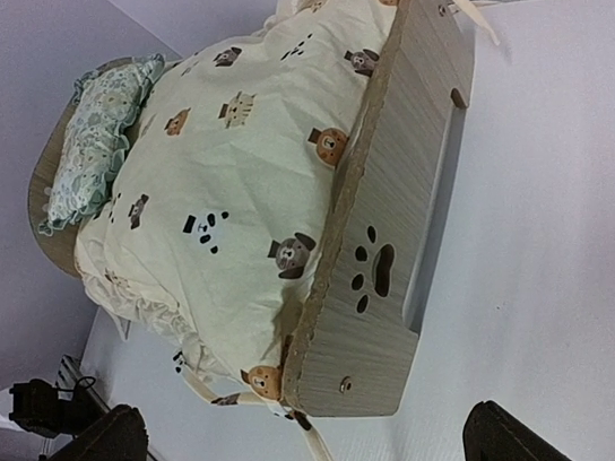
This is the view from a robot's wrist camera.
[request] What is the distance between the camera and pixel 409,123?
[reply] 28.0 centimeters
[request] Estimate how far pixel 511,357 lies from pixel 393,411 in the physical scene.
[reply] 10.9 centimeters
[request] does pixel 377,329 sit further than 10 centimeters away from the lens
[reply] yes
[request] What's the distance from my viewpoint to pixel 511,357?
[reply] 26.7 centimeters
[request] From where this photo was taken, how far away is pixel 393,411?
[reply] 30.3 centimeters
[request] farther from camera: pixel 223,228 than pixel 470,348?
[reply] no
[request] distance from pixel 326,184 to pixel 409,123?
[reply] 9.0 centimeters
